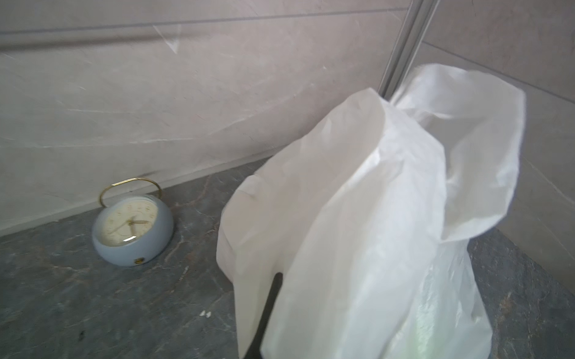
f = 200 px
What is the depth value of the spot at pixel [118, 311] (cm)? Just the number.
25.3
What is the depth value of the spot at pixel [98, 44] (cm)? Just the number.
23.5
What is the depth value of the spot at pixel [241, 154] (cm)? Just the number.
43.8
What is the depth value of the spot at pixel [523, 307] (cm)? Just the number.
28.2
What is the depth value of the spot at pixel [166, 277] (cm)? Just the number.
27.8
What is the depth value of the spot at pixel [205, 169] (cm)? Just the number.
40.2
